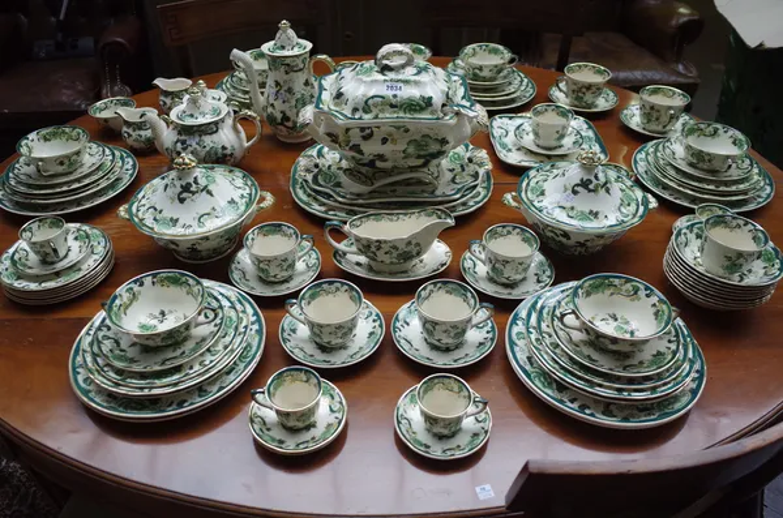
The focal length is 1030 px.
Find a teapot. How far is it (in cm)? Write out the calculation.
Location: (202, 129)
Edges: (144, 118), (260, 136)
Span in pixels = sqrt((260 - 144)^2 + (136 - 118)^2) = 117 px
Physical span: about 22.4 cm
Distance from the camera = focal length * physical span / span in pixels = 1030 * 22.4 / 117 = 197.2 cm
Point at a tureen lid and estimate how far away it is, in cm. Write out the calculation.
Location: (392, 89)
Edges: (319, 89), (466, 88)
Span in pixels = sqrt((466 - 319)^2 + (89 - 88)^2) = 147 px
Physical span: about 26.5 cm
Distance from the camera = focal length * physical span / span in pixels = 1030 * 26.5 / 147 = 185.7 cm
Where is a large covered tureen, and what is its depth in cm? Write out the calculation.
Location: (393, 112)
Edges: (300, 115), (486, 112)
Span in pixels = sqrt((486 - 300)^2 + (115 - 112)^2) = 186 px
Physical span: about 33.3 cm
Distance from the camera = focal length * physical span / span in pixels = 1030 * 33.3 / 186 = 184.4 cm
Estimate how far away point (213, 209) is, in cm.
178.7
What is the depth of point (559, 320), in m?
1.592
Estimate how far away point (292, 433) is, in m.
1.492
